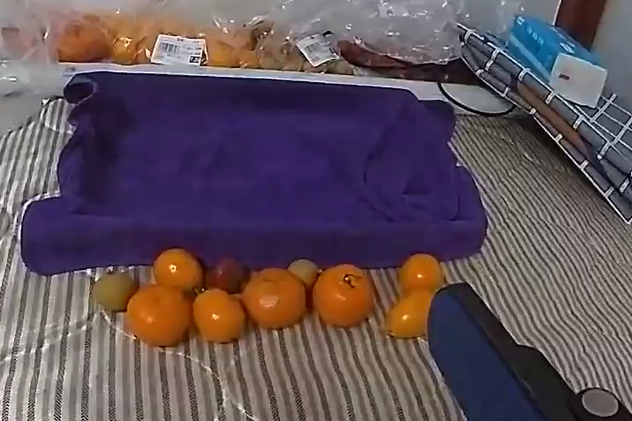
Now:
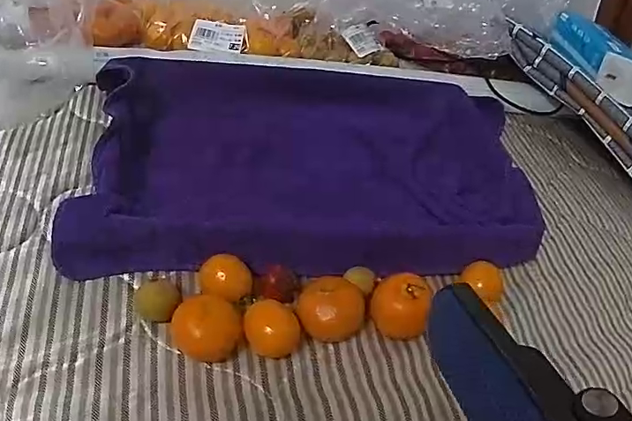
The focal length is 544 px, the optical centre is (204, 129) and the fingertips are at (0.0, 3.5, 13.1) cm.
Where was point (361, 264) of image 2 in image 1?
[304, 257]
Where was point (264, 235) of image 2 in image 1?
[221, 233]
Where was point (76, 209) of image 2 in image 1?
[42, 211]
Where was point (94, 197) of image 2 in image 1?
[59, 199]
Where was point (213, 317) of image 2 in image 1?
[164, 305]
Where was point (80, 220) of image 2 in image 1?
[46, 220]
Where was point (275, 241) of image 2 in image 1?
[231, 239]
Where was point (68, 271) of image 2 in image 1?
[36, 267]
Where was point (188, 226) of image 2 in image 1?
[149, 226]
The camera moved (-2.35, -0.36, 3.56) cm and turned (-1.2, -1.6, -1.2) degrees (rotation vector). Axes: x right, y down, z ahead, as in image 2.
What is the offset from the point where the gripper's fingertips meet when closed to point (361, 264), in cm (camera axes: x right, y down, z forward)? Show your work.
Same point in image 1: (304, 257)
Lens distortion: too large to triangulate
Depth ≈ 34.7 cm
Right of the camera ≈ 10.6 cm
Down from the camera ≈ 9.0 cm
From the fingertips = (right, down, depth) - fingertips = (10.6, 9.0, 34.7) - (0.0, 3.5, 13.1) = (10.6, 5.5, 21.6) cm
Is that point where the fingertips would close? no
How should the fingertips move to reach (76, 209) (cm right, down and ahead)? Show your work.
Same point in image 1: (42, 211)
Lens distortion: too large to triangulate
Depth ≈ 33.5 cm
Right of the camera ≈ -8.1 cm
Down from the camera ≈ 5.1 cm
From the fingertips = (right, down, depth) - fingertips = (-8.1, 5.1, 33.5) - (0.0, 3.5, 13.1) = (-8.1, 1.6, 20.4) cm
Is that point where the fingertips would close? no
